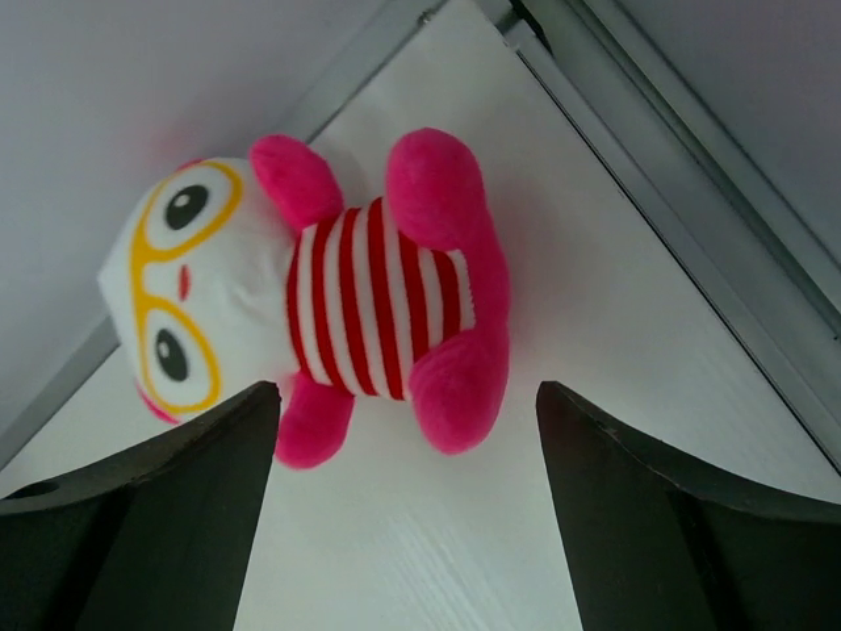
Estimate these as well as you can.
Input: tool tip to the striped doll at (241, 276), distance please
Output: approx 3.3 inches
